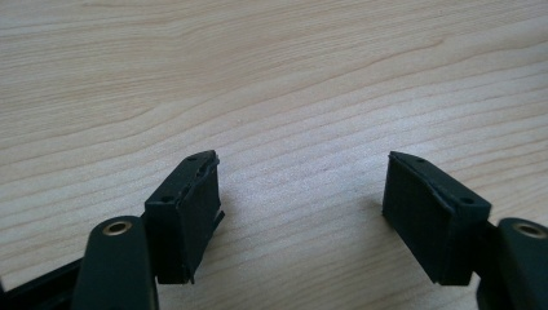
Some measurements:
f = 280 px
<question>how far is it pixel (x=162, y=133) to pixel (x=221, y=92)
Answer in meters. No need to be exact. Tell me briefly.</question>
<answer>Straight-line distance, pixel (x=162, y=133) to pixel (x=221, y=92): 0.05 metres.</answer>
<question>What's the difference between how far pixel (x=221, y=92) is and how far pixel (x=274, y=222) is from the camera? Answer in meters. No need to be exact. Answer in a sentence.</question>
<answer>Along the optical axis, pixel (x=221, y=92) is offset behind pixel (x=274, y=222) by 0.04 metres.</answer>
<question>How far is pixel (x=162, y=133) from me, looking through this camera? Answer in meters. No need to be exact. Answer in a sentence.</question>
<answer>The depth of pixel (x=162, y=133) is 0.15 metres.</answer>
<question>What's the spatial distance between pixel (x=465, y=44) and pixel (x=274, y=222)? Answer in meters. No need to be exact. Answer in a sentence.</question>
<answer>Taking depth into account, pixel (x=465, y=44) and pixel (x=274, y=222) are 0.18 metres apart.</answer>
